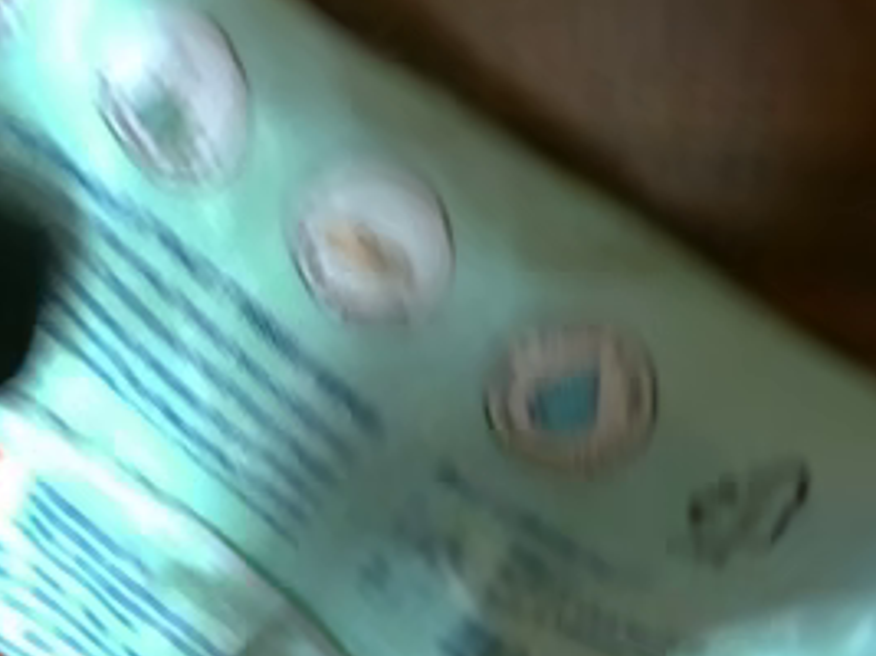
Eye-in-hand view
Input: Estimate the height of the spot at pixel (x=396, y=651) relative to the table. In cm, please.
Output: 1.8 cm
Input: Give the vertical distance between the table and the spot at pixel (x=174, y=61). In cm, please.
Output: 1.5 cm
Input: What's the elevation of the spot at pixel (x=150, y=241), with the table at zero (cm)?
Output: 1.7 cm
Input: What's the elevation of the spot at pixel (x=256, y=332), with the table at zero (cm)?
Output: 1.6 cm
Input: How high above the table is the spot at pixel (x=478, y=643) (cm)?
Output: 1.7 cm
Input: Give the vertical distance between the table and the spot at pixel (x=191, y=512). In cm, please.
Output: 1.8 cm
